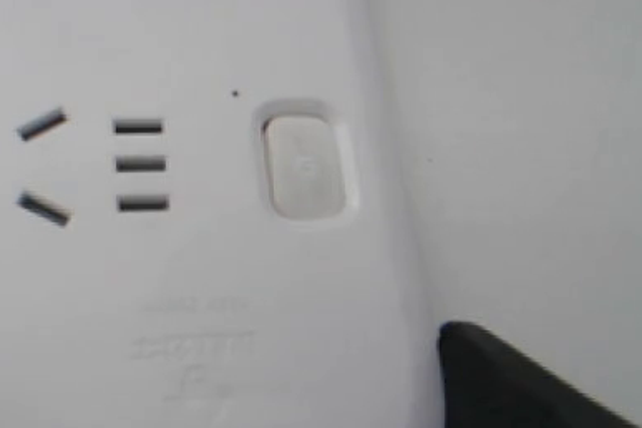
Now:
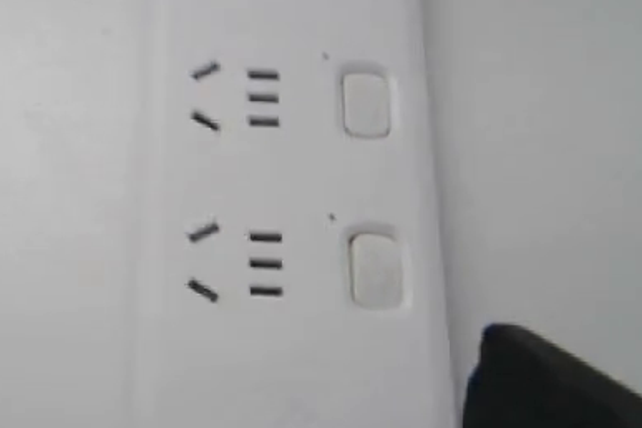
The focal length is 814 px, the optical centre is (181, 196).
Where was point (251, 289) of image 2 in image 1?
[120, 203]
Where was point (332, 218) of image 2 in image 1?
[236, 94]
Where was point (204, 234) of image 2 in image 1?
[44, 129]
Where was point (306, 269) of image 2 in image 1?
[202, 166]
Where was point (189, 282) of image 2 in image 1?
[22, 199]
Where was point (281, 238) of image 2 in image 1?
[162, 127]
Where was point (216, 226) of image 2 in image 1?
[62, 116]
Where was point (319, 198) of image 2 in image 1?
[214, 69]
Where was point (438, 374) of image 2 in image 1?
[408, 307]
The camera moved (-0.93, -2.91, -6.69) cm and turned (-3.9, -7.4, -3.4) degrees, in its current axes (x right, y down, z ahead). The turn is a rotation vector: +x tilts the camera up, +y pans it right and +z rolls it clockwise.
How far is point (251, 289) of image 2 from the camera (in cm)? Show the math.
In image 1: (120, 203)
Lens distortion: small
Without the rotation = (120, 203) rotated by (3.9, 7.4, 3.4) degrees = (227, 147)
Shift in y = 147 - 289 = -142 px
Pixels from centre = 147 - 196 = -49 px
Depth = (focal length * move down - pixels from centre * move ahead) / shift = (814 * (-2.91) - (-49) * (-6.69)) / (-142) = (-2368.74 - 327.81) / (-142) = -2696.55 / (-142) = 19.0 cm
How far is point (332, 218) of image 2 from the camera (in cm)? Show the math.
In image 1: (236, 94)
Lens distortion: small
Without the rotation = (236, 94) rotated by (3.9, 7.4, 3.4) degrees = (352, 41)
Shift in y = 41 - 218 = -177 px
Pixels from centre = 41 - 196 = -155 px
Depth = (focal length * move down - pixels from centre * move ahead) / shift = (814 * (-2.91) - (-155) * (-6.69)) / (-177) = (-2368.74 - 1036.95) / (-177) = -3405.69 / (-177) = 19.2 cm
